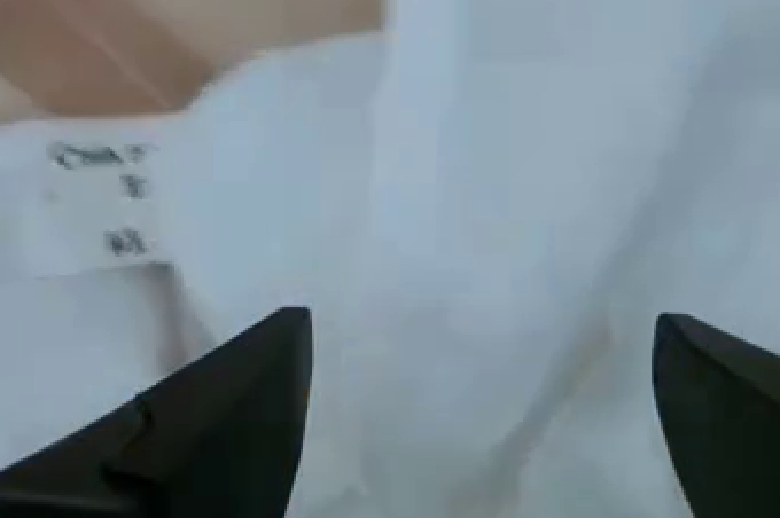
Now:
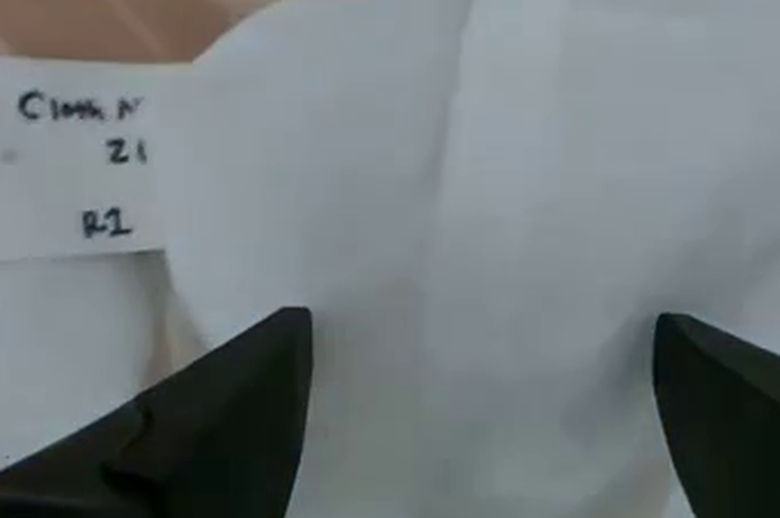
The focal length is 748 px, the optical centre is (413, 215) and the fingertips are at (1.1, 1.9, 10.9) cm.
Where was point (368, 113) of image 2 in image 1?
[316, 143]
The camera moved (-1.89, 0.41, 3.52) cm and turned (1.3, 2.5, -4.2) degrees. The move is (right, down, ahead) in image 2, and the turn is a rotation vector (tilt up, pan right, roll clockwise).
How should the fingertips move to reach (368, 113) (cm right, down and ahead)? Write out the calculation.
Same point in image 1: (316, 143)
Lens distortion: small
Corrected for the turn = (316, 143) rotated by (-1.3, -2.5, 4.2) degrees = (288, 152)
Disparity in x = 288 − 368 = -80 px
Pixels from centre = 288 − 413 = -125 px
Depth = (focal length × move right − pixels from centre × move ahead) / disparity = (748 × (-1.89) − (-125) × 3.52) / (-80) = (-1413.72 − (-440)) / (-80) = -973.72 / (-80) = 12.2 cm
Right of the camera = (x − centre x) × depth / focal length = (368 − 413) × 12.2 / 748 = -0.7 cm
Down from the camera = (y − centre y) × depth / focal length = (113 − 215) × 12.2 / 748 = -1.7 cm
Offset = (right, down, depth) − fingertips = (-0.7, -1.7, 12.2) − (1.1, 1.9, 10.9) = (-1.8, -3.6, 1.3) cm
If I closed now, would that point be between the fingertips? no
